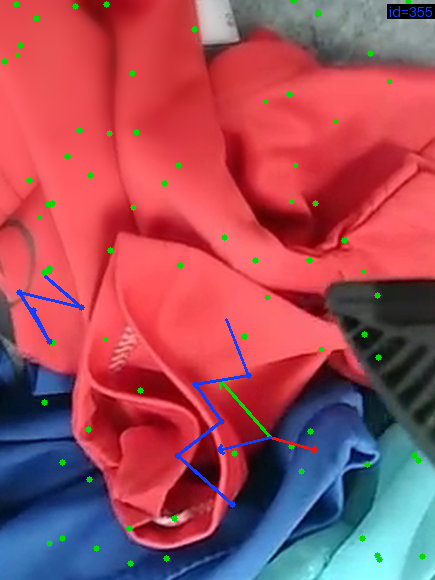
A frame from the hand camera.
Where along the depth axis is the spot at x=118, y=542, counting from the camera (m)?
0.208
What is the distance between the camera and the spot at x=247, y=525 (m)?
0.199
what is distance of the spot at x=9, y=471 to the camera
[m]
0.234
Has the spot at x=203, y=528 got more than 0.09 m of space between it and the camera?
yep
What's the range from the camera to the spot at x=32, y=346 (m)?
0.235
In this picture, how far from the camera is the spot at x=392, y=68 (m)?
0.213
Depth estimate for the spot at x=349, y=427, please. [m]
0.197
